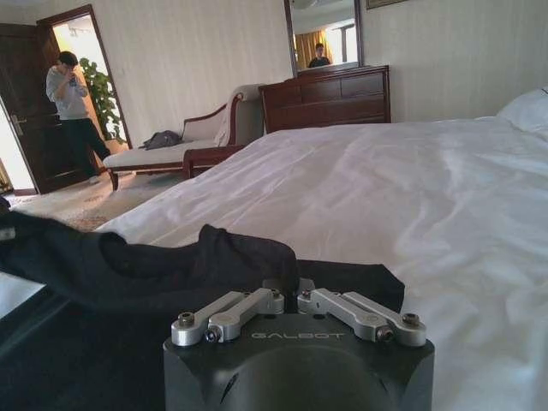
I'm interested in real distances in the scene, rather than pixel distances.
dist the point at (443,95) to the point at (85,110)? 4.286 metres
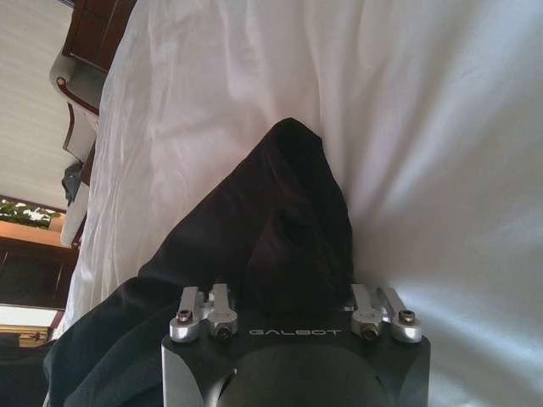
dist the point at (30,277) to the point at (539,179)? 5.129 metres
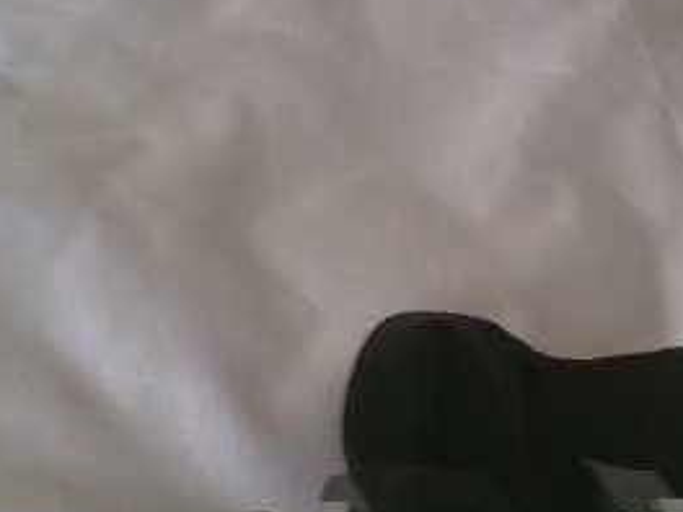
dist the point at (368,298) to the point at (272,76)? 0.157 metres
